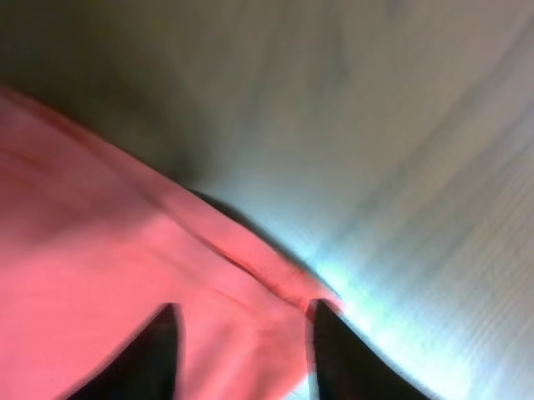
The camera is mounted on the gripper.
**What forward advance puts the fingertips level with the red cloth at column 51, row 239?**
0.039 m.

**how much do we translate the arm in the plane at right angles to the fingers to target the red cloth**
0.068 m to the left, then 0.004 m up.

